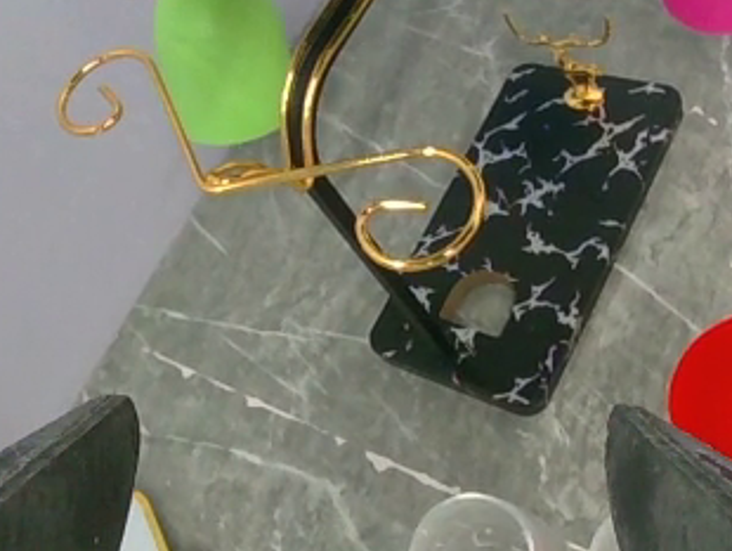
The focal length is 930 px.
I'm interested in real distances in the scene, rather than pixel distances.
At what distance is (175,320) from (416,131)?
0.26 m

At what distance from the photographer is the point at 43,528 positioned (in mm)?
110

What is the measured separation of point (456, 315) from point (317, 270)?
5.37 inches

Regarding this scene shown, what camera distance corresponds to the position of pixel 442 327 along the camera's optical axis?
25.62 inches

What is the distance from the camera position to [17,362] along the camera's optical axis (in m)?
0.73

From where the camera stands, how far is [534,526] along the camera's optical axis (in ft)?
1.32

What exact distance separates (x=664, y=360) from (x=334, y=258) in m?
0.27

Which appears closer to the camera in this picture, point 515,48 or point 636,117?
point 636,117

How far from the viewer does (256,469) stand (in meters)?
0.68

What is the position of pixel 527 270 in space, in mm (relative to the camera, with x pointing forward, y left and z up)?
(643, -112, 3)

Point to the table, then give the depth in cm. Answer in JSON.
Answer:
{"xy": [369, 526], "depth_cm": 62.0}

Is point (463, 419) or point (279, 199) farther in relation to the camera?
point (279, 199)

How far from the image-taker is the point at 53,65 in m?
0.68

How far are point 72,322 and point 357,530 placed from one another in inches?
11.96

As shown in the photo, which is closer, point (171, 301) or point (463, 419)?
point (463, 419)

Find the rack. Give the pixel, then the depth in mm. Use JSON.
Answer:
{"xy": [301, 121], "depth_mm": 441}

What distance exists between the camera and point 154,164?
786mm

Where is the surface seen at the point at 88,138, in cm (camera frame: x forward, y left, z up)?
(72.7, 21.6, 10.6)

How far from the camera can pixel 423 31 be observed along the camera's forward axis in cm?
82.3

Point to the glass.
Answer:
(220, 53)
